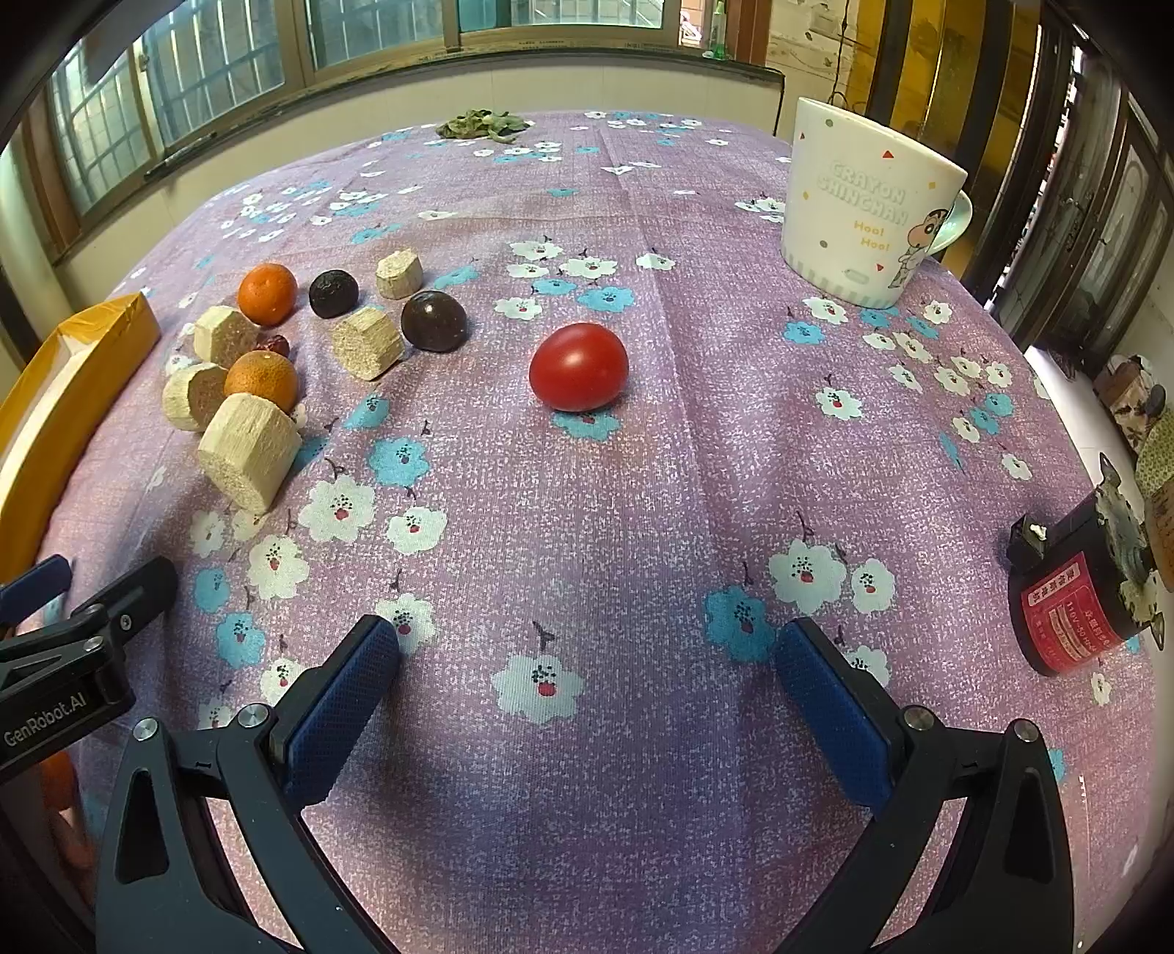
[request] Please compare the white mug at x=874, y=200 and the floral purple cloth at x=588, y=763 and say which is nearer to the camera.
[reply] The floral purple cloth.
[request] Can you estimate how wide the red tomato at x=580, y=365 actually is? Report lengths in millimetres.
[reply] 32 mm.
